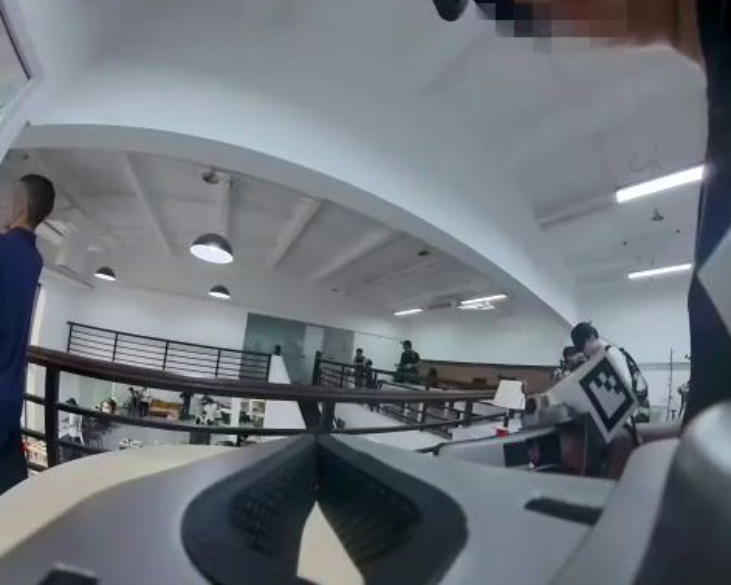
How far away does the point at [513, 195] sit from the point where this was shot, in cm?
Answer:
272.8 centimetres
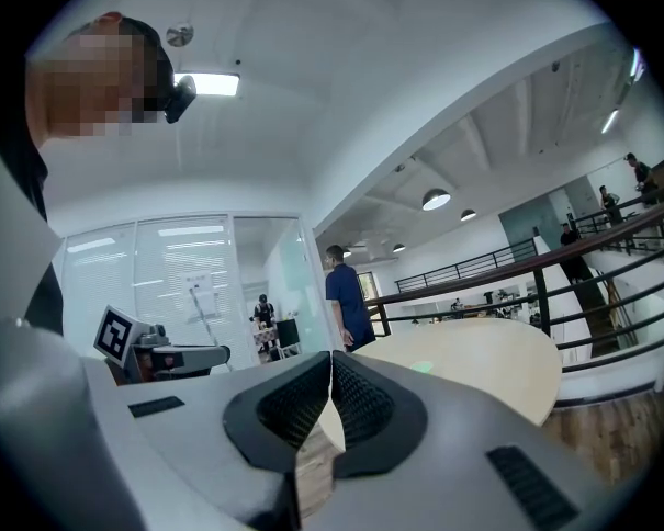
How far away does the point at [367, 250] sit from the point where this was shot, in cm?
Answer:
515.7 centimetres
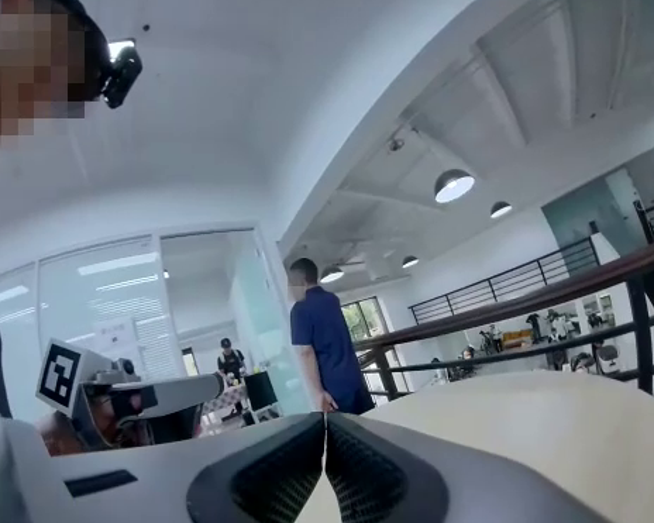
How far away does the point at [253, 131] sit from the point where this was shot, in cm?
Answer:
234.7 centimetres
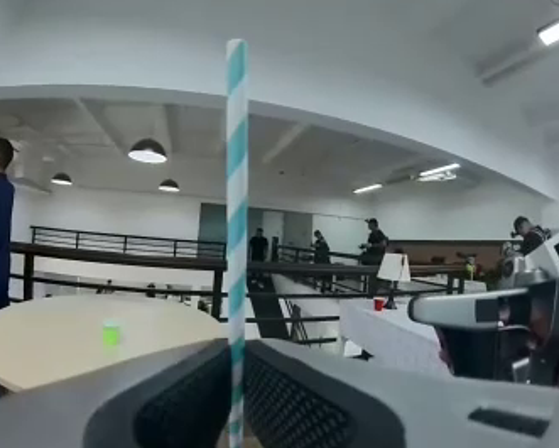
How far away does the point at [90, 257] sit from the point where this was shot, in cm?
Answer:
136.6 centimetres
